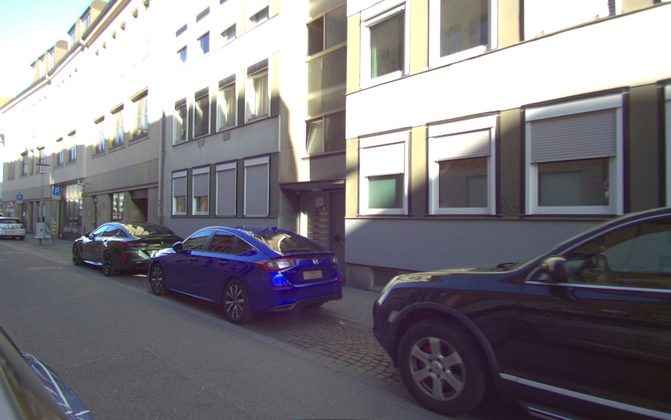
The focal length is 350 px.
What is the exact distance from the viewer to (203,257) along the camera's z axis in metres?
5.74

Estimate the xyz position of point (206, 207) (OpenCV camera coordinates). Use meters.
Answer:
(-4.09, -0.04, 11.56)

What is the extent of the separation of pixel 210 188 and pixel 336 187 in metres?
4.98

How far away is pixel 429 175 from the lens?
640 centimetres

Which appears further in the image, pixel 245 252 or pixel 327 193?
pixel 327 193

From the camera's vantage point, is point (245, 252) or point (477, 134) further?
point (477, 134)

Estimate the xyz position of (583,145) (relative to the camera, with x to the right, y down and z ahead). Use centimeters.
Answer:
(355, -86, 489)

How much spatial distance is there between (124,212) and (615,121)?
18518 millimetres

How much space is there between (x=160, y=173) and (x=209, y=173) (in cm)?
366

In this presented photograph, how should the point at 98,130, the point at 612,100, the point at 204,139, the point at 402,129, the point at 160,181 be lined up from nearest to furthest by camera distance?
the point at 612,100
the point at 402,129
the point at 204,139
the point at 160,181
the point at 98,130

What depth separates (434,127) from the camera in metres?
6.40

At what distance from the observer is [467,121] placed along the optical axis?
236 inches

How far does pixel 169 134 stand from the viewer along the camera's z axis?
13.7 m

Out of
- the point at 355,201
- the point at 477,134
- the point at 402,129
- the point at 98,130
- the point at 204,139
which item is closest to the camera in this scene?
the point at 477,134

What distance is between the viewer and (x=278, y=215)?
9.25m

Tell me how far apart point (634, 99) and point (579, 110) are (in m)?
0.59

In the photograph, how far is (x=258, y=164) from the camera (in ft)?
32.3

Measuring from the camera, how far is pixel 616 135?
4667mm

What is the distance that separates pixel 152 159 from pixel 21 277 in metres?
7.32

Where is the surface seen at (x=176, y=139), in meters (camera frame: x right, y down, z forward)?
(-6.01, -2.64, 13.61)

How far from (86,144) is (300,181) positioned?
1906 cm

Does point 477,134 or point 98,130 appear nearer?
point 477,134

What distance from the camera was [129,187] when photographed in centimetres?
1661
